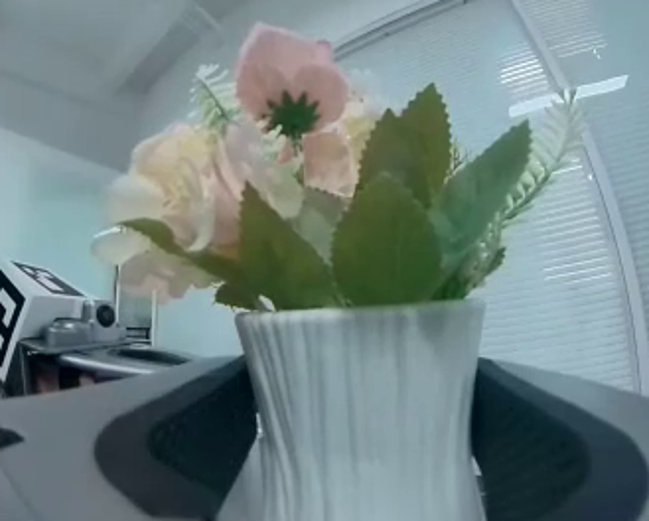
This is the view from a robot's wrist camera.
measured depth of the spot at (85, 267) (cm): 226.1
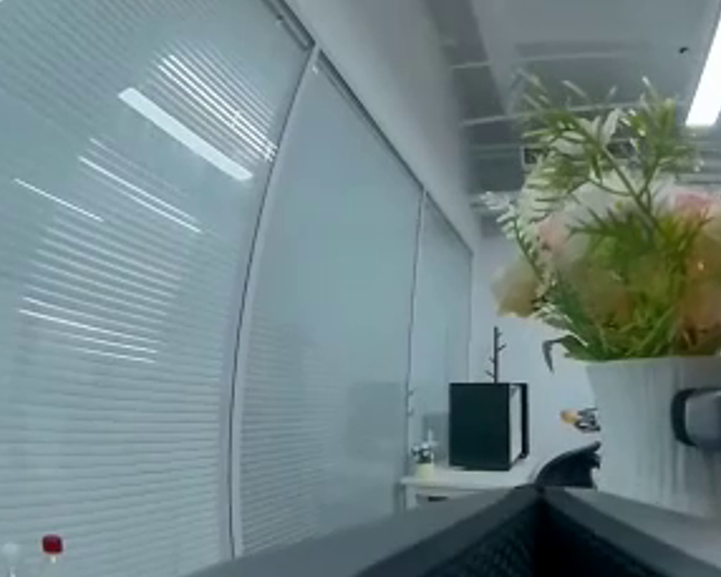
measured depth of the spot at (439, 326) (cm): 249.1
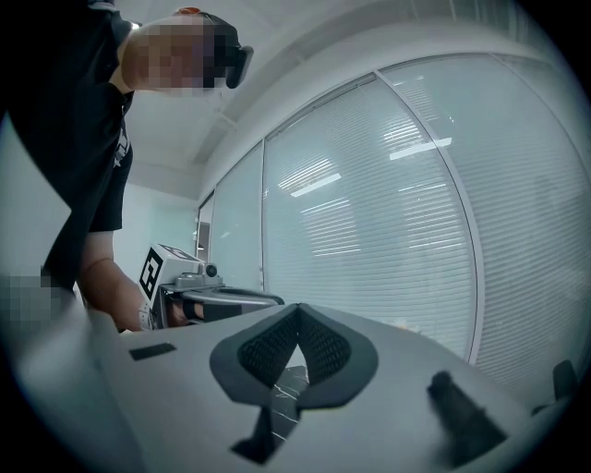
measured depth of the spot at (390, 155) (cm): 54.2
